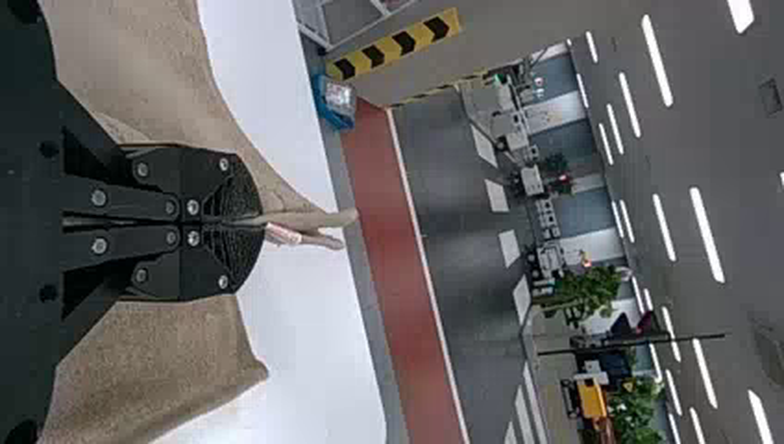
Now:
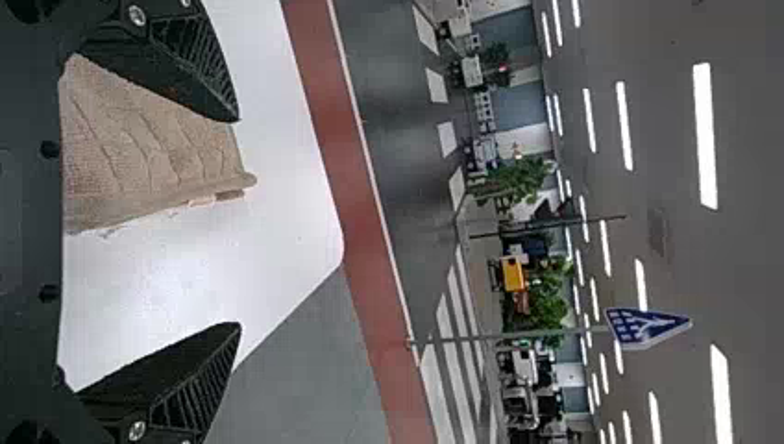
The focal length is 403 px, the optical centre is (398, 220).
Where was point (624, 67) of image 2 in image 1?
[695, 177]
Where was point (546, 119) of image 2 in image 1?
[614, 225]
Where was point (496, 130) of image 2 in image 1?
[561, 236]
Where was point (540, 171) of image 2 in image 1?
[613, 279]
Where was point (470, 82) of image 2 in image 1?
[531, 190]
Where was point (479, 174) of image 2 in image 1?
[545, 283]
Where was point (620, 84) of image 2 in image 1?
[694, 190]
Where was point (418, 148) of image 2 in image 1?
[481, 259]
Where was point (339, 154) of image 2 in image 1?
[398, 269]
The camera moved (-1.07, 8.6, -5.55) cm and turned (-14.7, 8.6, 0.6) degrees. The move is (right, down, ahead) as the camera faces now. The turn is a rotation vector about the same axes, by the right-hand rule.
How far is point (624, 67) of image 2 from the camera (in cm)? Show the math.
Same point in image 1: (695, 177)
Lens distortion: small
Without the rotation = (695, 177) rotated by (14.7, -8.6, -0.6) degrees = (624, 74)
Parallax in y = 74 - 67 = 7 px, too small to triangulate
Depth: about 548.4 cm
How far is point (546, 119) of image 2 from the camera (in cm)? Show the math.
Same point in image 1: (614, 225)
Lens distortion: small
Without the rotation = (614, 225) rotated by (14.7, -8.6, -0.6) degrees = (546, 121)
Parallax in y = 121 - 119 = 2 px, too small to triangulate
Depth: about 1367.4 cm
